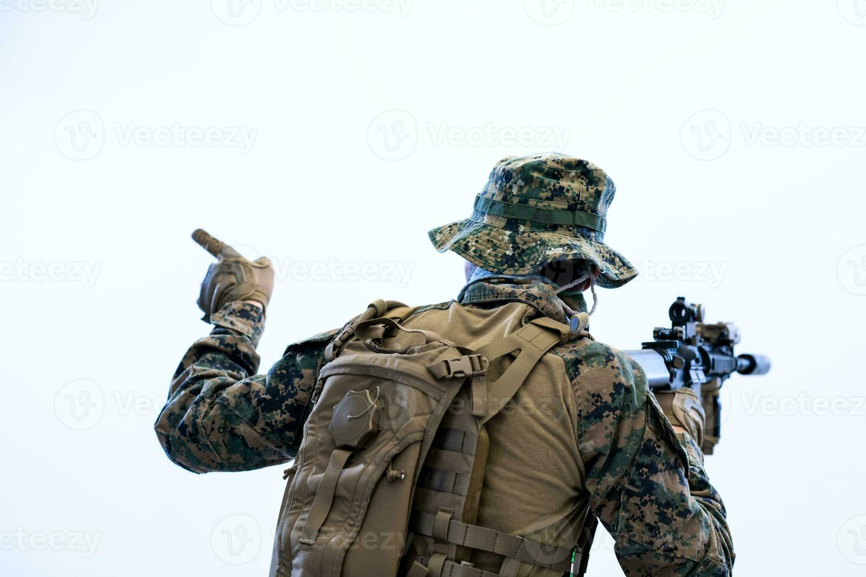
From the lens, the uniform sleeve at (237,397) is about 70 in away.
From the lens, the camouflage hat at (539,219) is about 69 in away.
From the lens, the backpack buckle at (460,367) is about 62 in away.
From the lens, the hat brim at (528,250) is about 67 in away.
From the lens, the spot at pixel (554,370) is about 64 in away.
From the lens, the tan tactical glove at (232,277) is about 80 in away.
